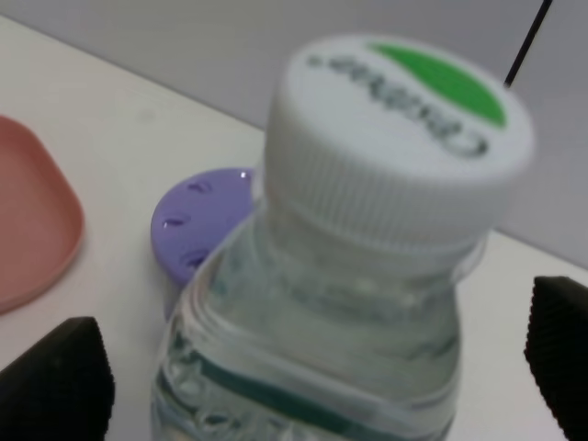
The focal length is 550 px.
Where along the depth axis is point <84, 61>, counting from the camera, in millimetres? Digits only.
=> 420
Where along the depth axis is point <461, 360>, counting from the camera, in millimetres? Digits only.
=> 269
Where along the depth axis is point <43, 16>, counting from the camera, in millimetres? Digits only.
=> 429
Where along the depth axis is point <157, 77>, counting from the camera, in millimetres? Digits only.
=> 410
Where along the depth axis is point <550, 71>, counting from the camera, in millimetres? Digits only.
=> 284
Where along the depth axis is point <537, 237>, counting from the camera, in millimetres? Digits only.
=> 345
